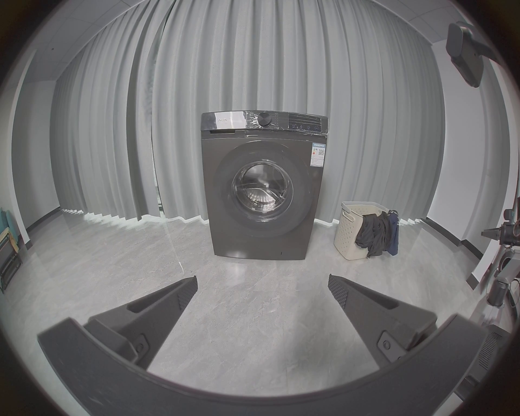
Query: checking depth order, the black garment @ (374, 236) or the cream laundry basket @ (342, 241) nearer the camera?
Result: black garment
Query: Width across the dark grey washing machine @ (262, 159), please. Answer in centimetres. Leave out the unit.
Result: 57.5
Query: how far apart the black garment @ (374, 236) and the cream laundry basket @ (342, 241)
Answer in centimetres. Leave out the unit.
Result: 23.9
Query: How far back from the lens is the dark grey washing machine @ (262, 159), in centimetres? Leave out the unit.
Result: 60.5
